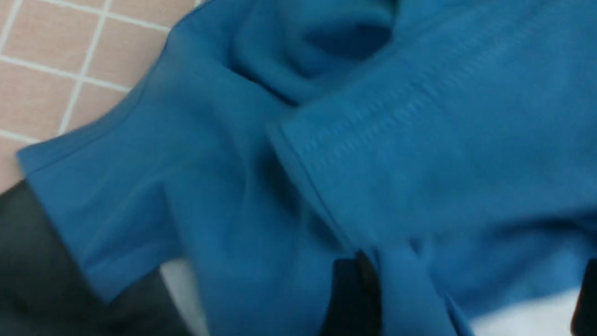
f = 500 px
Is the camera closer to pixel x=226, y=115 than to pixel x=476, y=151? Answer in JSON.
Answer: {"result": false}
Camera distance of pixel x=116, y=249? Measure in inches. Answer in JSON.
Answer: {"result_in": 9.4}
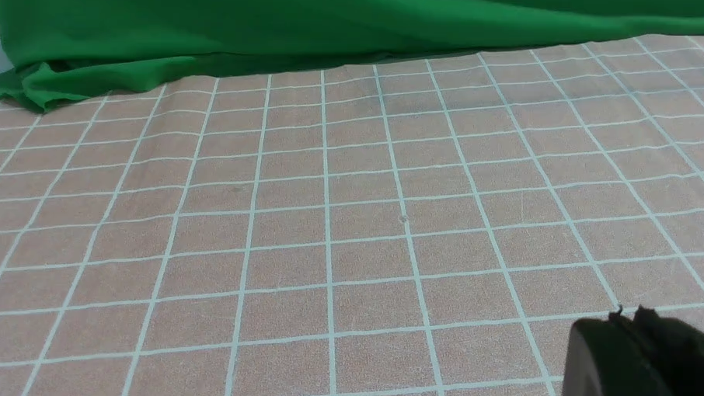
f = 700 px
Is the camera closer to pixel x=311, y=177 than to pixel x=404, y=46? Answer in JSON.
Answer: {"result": true}
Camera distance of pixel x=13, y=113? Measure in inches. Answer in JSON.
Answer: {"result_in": 24.2}
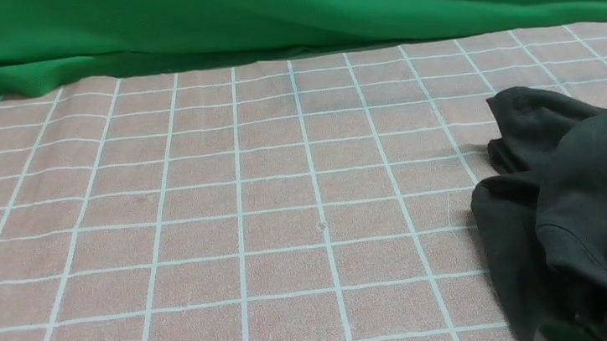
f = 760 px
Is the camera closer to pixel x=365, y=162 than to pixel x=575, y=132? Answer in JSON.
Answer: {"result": false}
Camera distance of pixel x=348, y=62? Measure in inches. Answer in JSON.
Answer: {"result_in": 24.9}
